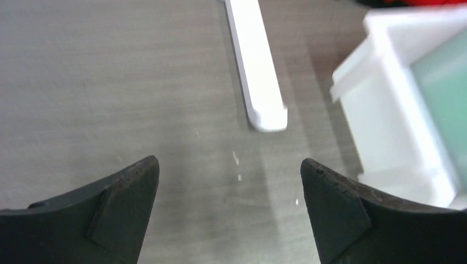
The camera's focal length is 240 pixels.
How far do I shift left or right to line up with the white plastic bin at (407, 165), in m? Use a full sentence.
Lining my fingers up with the white plastic bin at (407, 165) takes a sideways move of 0.129 metres right.
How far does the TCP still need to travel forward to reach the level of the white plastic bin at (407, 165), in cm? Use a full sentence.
The forward offset of the white plastic bin at (407, 165) from the gripper's fingertips along the tool axis is 1.0 centimetres.
